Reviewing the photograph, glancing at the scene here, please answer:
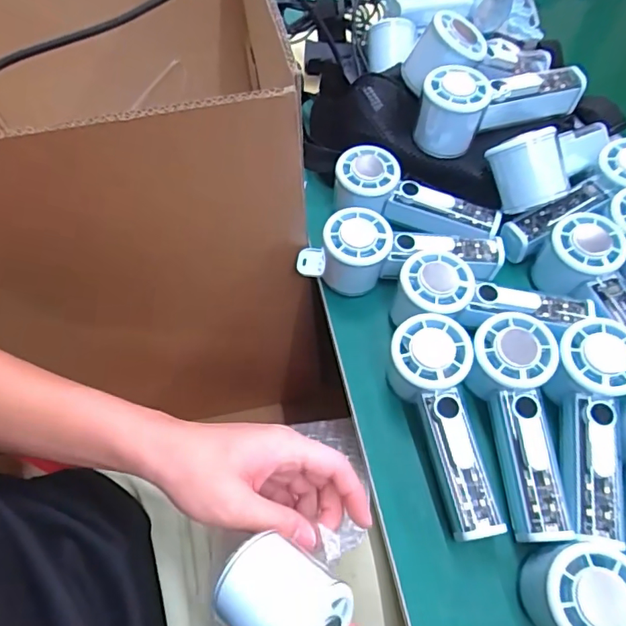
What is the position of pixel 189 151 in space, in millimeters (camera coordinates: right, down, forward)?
(-85, -112, 349)

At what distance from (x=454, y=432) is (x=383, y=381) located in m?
0.088

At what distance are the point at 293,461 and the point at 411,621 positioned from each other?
0.457 feet

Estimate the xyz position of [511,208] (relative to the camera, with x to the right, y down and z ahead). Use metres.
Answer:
(0.170, -0.090, 0.433)

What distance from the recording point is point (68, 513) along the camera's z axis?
36.0 cm

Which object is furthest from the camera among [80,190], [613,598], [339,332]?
[339,332]

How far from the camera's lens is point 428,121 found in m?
0.464

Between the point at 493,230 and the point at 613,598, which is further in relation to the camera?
the point at 493,230

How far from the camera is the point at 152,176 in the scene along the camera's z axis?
1.185 ft

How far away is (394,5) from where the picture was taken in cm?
57.7

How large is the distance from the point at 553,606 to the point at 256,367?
0.392 meters

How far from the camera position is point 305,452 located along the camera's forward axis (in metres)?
0.316

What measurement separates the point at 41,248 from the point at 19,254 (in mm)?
21

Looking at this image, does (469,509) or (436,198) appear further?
(436,198)

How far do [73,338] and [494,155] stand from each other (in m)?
0.444

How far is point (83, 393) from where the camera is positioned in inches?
12.96

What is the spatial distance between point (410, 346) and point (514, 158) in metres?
0.185

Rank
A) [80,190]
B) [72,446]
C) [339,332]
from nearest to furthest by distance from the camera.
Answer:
[72,446]
[80,190]
[339,332]

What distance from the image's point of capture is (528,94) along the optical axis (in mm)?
450

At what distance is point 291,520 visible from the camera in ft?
1.031

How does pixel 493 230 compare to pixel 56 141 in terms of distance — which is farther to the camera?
pixel 493 230

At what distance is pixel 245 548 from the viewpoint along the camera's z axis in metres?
0.283

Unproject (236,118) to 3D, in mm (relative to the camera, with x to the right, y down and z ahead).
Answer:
(-51, -129, 334)
